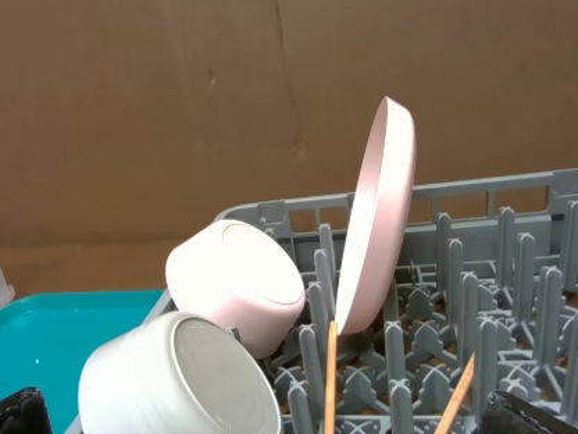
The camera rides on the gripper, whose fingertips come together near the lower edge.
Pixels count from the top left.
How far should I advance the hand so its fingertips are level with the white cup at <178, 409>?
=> 7.9 cm
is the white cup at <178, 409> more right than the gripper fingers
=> nope
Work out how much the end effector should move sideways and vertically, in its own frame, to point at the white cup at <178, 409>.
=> left 3.7 cm and down 7.6 cm
